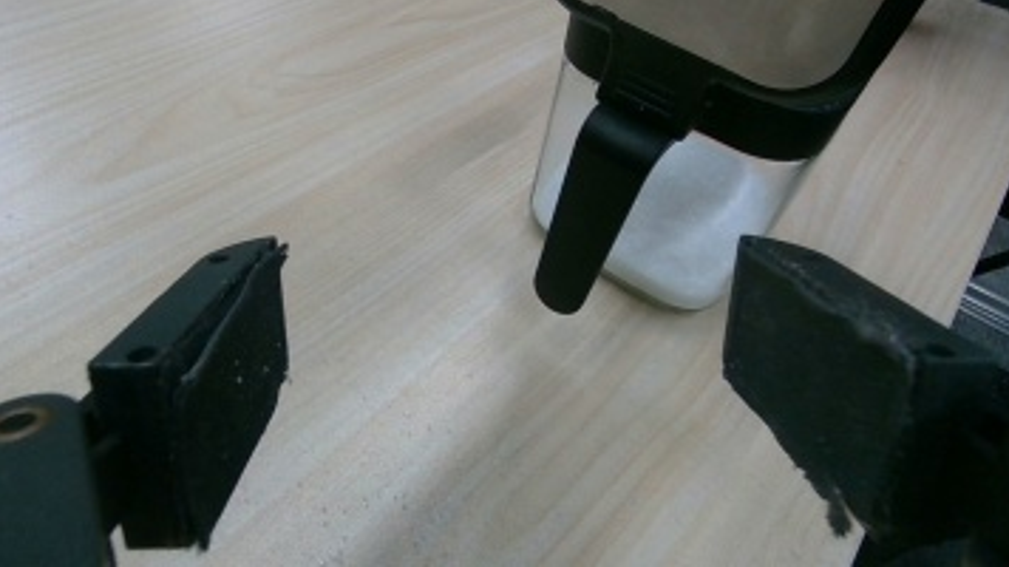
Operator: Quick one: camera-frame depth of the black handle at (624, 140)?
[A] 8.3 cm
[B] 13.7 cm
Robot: B
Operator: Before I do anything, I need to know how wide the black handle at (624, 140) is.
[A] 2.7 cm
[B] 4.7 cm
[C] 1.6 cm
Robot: C
